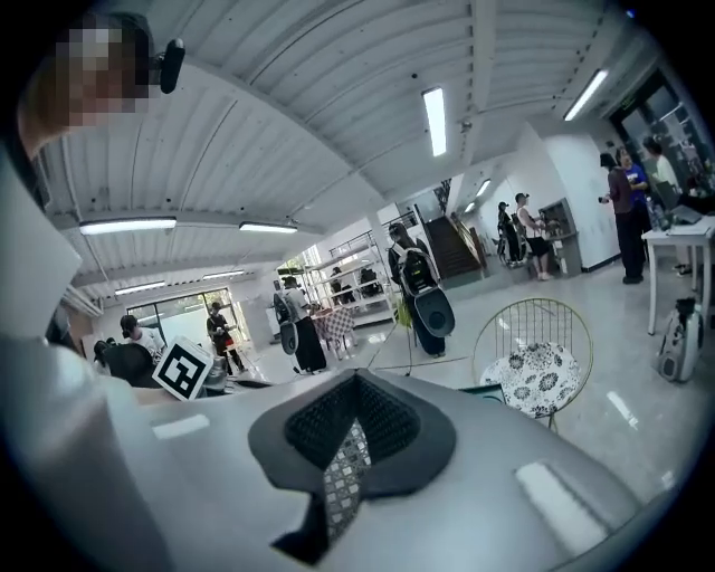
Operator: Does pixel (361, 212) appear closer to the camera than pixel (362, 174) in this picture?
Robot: no
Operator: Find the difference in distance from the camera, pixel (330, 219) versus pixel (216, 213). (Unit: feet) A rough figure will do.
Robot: About 7ft.
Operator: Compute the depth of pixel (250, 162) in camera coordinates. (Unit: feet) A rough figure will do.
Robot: I'd say 5ft.
